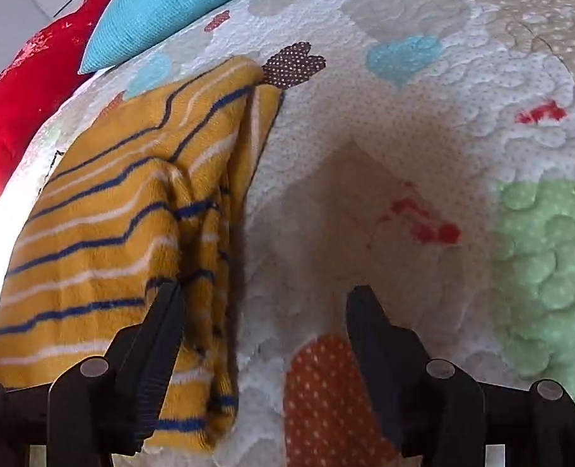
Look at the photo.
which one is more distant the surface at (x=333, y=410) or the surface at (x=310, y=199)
surface at (x=310, y=199)
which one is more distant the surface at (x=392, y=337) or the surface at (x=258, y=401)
surface at (x=258, y=401)
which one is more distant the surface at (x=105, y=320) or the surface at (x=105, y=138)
surface at (x=105, y=138)
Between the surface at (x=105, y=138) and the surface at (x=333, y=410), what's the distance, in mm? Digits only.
240
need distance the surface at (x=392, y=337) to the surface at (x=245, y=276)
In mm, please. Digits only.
118
